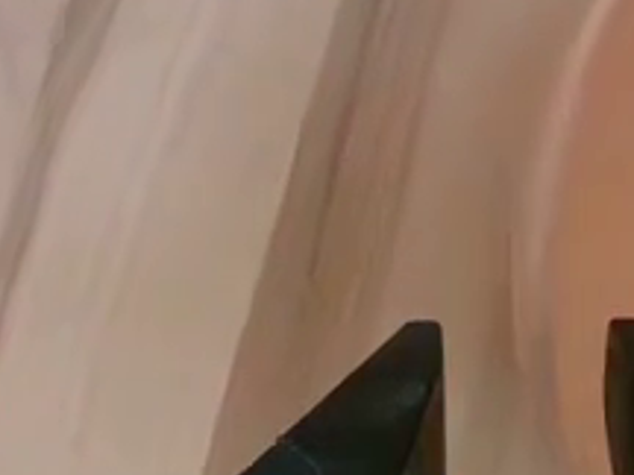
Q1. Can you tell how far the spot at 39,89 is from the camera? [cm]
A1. 17.5 centimeters

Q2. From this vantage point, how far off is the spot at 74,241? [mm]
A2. 178 millimeters

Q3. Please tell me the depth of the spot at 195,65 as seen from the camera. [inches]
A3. 6.9 inches

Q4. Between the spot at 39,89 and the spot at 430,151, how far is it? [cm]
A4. 7.1 centimeters

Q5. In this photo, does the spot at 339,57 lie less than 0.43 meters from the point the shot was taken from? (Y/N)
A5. Y

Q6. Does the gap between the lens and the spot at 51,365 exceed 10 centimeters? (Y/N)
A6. Y

